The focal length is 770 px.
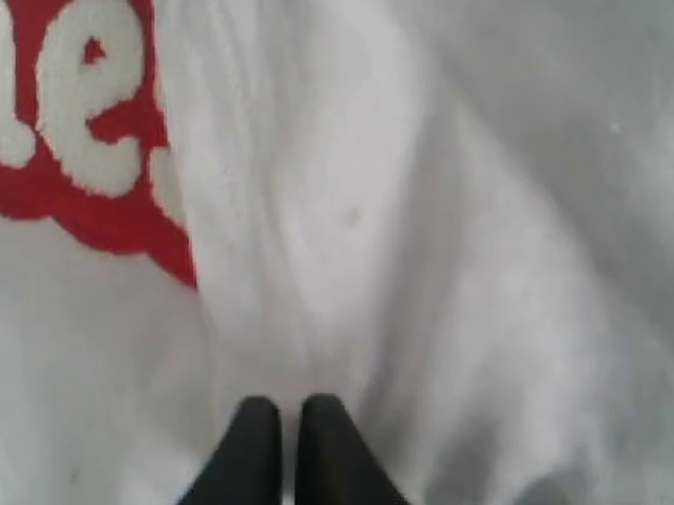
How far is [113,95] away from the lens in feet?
0.518

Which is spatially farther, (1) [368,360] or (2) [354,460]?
(1) [368,360]

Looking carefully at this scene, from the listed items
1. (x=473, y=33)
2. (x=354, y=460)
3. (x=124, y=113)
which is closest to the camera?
(x=354, y=460)

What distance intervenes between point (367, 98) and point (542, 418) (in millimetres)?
57

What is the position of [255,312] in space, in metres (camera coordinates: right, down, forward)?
(-0.015, 0.011, 0.140)

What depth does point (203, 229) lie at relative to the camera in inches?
5.58

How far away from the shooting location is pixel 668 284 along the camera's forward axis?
11.1cm

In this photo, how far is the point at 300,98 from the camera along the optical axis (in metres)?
0.128

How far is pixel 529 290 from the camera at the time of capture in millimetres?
120

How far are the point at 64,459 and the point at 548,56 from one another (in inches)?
5.82

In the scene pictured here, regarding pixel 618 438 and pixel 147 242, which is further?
pixel 147 242

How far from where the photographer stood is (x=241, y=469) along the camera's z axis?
0.299ft

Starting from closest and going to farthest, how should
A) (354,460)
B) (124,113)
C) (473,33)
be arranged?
(354,460), (473,33), (124,113)

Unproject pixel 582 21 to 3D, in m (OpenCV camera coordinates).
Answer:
(0.034, -0.032, 0.110)

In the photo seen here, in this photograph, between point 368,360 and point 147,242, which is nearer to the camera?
point 368,360

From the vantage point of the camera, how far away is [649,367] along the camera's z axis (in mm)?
115

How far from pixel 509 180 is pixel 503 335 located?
0.024 m

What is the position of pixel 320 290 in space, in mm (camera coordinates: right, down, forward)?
(-3, 7, 134)

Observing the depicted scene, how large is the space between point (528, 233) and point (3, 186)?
127 millimetres

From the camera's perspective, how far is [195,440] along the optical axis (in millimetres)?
162

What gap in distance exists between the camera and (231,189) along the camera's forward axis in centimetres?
13.8

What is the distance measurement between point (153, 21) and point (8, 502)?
5.39 inches

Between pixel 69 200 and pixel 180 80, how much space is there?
0.050 meters
